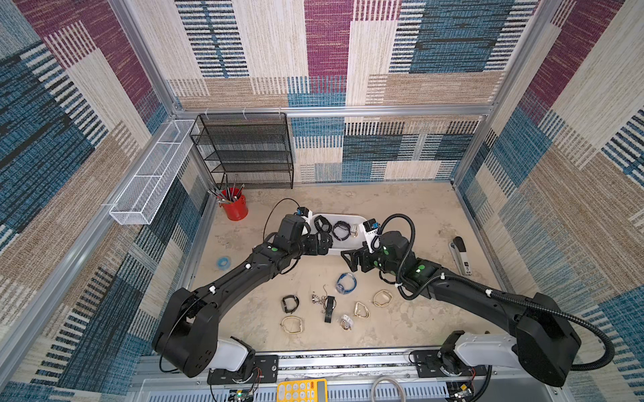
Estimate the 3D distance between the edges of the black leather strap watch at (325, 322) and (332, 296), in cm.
8.8
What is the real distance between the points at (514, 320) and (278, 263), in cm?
47.7
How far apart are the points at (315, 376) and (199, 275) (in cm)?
55.3
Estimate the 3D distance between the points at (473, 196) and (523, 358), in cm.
82.6
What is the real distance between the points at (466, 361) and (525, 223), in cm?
50.7
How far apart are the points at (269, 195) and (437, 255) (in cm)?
76.4
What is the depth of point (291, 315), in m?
0.85
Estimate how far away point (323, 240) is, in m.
0.77
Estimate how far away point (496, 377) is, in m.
0.74
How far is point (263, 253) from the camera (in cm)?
62.2
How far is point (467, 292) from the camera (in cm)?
51.8
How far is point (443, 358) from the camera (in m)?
0.68
